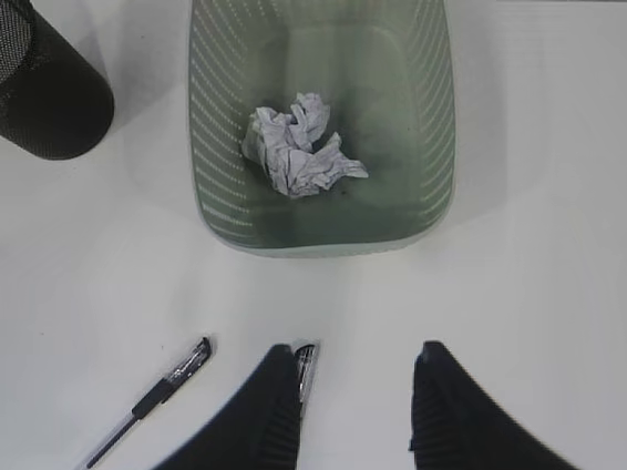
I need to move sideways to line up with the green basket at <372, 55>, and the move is 1 in to the right.
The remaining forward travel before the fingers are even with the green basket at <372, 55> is 13 in.
